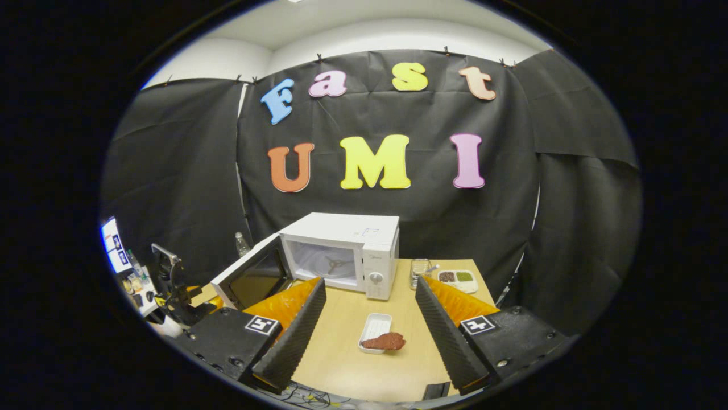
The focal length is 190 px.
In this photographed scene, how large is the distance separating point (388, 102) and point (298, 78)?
624 millimetres

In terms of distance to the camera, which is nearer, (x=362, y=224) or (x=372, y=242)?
(x=372, y=242)

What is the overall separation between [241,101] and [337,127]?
0.812 metres

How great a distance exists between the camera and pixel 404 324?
0.425m

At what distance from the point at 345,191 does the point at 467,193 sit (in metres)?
0.634

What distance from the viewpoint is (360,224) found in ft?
2.230

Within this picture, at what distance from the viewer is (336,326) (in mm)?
429

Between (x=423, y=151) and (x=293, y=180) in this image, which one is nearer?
(x=423, y=151)

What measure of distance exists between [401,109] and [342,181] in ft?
1.787

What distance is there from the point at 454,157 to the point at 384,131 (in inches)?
14.83

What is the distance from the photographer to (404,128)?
81.9 cm

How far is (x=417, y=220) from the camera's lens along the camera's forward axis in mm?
893

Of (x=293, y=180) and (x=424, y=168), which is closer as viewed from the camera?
(x=424, y=168)

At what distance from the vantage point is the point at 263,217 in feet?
3.460

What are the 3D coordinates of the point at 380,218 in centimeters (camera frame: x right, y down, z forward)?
(5.3, 4.4, 72.5)

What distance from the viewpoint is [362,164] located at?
2.976ft

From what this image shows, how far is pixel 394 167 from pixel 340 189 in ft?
1.031

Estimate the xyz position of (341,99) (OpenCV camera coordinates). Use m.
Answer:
(-0.141, -0.692, 0.833)

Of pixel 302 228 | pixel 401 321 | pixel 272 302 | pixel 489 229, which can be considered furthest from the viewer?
pixel 489 229

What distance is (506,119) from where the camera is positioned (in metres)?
0.627

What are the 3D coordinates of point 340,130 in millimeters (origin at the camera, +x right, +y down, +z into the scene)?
(-143, -484, 886)

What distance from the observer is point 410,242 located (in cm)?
92.6

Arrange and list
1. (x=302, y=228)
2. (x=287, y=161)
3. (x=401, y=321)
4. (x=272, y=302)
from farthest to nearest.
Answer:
(x=287, y=161), (x=302, y=228), (x=401, y=321), (x=272, y=302)
